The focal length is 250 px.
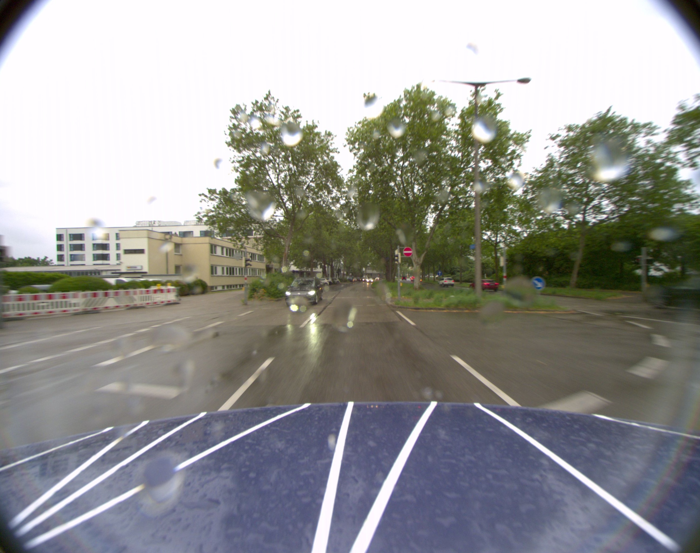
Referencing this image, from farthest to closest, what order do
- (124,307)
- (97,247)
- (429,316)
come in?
1. (97,247)
2. (124,307)
3. (429,316)

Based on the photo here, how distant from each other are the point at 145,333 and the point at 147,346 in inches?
93.2

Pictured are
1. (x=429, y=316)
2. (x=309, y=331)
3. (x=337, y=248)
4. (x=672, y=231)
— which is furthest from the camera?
(x=337, y=248)

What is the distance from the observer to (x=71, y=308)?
43.7 ft

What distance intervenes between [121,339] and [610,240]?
114 feet

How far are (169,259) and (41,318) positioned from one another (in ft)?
63.4

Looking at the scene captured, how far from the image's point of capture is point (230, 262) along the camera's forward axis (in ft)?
121

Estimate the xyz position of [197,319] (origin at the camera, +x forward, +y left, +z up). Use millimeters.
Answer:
(11022, 6909, -1782)

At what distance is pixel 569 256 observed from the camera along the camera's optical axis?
28667 millimetres

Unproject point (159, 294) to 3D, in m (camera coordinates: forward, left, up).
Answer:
(14.47, 11.31, -0.92)

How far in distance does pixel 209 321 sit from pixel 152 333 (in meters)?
2.09

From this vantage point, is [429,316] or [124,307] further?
[124,307]

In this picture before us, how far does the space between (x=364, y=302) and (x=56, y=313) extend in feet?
47.9

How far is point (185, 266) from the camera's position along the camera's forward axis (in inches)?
1262

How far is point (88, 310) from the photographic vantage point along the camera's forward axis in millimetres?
11801

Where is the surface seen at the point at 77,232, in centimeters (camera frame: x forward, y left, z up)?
(7361, 8205, 1387)

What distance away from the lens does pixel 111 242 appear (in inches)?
2903

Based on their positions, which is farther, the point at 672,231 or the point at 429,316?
the point at 672,231

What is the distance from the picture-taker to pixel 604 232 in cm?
2178

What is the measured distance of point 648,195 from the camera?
55.1 ft

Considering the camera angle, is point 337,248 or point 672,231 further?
point 337,248

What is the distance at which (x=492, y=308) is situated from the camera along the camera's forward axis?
11.1 metres

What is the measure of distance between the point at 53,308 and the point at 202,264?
19.6 metres
